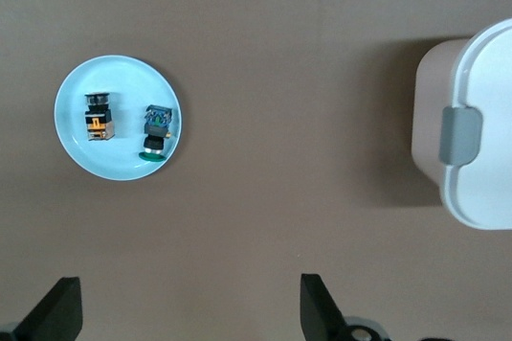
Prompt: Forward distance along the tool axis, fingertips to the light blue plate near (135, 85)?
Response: ~38.6 centimeters

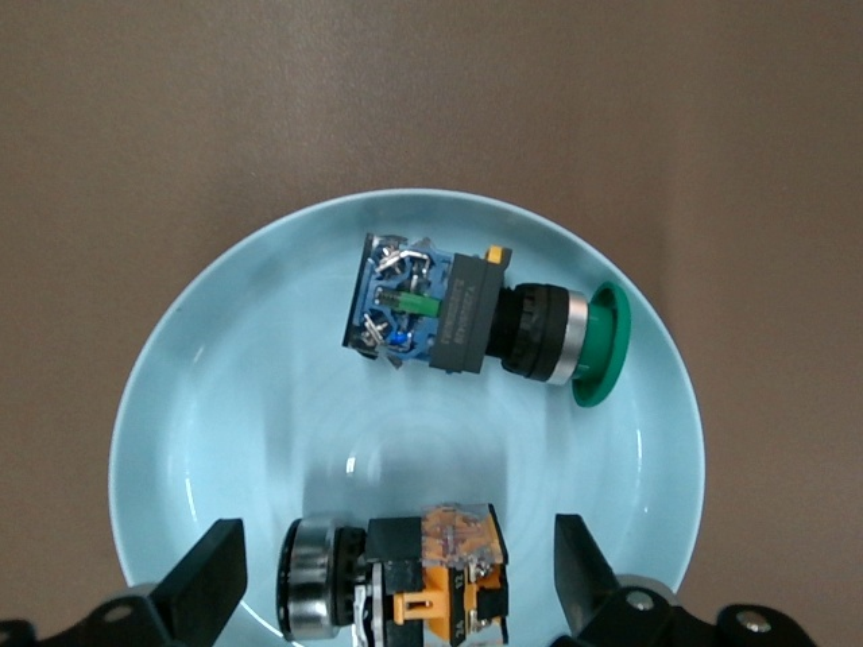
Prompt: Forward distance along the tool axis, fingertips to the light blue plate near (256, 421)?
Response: ~1.3 centimeters

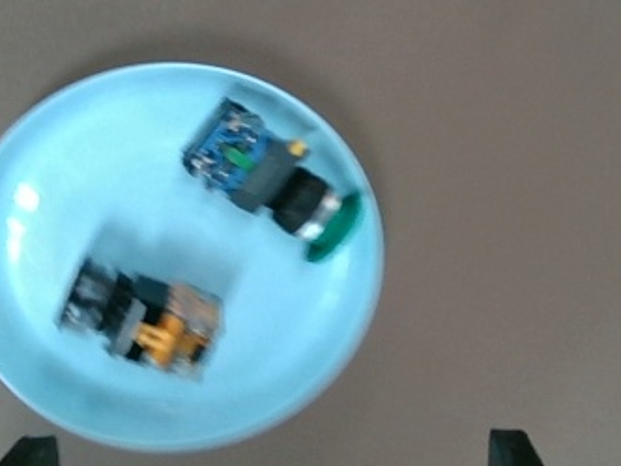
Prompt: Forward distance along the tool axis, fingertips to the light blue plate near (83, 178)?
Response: ~16.0 centimeters

